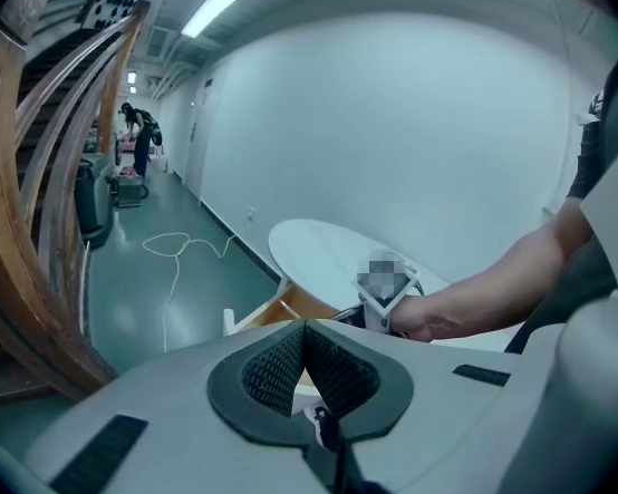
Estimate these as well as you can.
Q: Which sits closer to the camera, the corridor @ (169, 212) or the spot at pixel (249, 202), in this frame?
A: the spot at pixel (249, 202)
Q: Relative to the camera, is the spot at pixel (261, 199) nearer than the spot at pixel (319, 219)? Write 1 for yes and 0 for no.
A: 0
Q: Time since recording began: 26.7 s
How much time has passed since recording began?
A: 26.7 seconds
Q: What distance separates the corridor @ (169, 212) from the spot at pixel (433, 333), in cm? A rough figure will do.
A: approx. 247 centimetres
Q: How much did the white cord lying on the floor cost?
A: Can't tell from the photo
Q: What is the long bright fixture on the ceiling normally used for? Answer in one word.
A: Lighting
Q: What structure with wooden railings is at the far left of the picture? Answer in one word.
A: Staircase
